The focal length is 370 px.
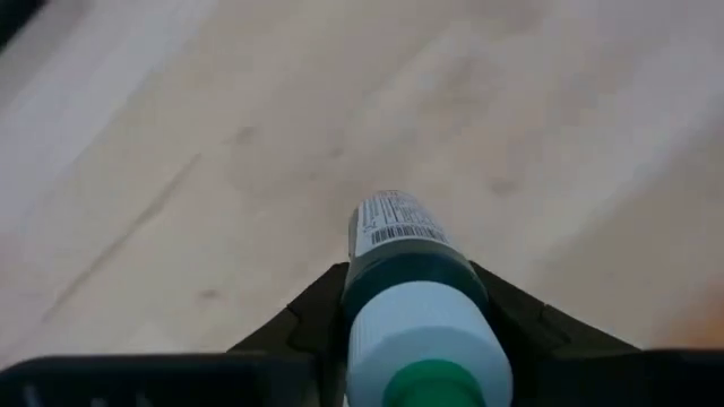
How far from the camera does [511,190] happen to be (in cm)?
20.6

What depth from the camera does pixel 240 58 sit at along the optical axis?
0.644 feet

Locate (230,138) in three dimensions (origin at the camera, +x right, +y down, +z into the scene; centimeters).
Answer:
(-7.4, -3.8, 20.1)

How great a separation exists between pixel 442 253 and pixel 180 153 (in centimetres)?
17.5

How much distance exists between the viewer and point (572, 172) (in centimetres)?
20.5

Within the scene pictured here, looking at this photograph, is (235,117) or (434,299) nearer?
(434,299)

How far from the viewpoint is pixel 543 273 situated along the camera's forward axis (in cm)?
21.2

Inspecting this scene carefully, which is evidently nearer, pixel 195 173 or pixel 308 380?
pixel 308 380

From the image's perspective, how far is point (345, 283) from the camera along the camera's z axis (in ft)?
0.268

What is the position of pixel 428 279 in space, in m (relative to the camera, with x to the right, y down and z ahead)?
(0.013, 0.015, 0.078)

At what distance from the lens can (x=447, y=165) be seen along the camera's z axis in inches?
8.05

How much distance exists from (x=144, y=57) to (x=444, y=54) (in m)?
0.162

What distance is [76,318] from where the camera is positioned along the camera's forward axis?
212 mm

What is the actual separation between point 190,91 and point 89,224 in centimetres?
9.6

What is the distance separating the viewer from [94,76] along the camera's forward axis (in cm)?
19.7

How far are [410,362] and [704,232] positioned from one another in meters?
0.239
